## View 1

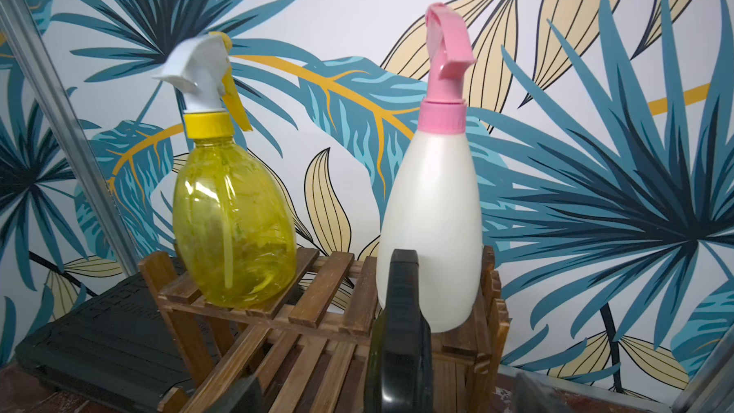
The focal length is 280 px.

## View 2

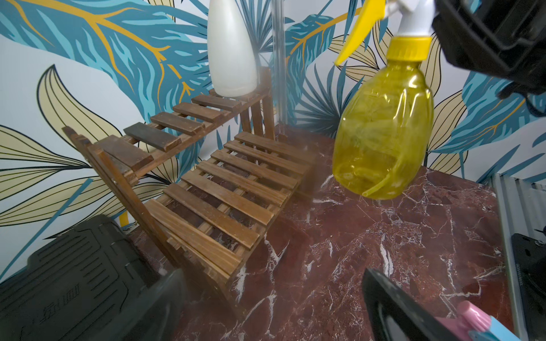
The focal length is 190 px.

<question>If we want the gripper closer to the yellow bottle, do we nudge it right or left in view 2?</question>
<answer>Right.</answer>
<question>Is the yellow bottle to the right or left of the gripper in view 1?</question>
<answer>Left.</answer>
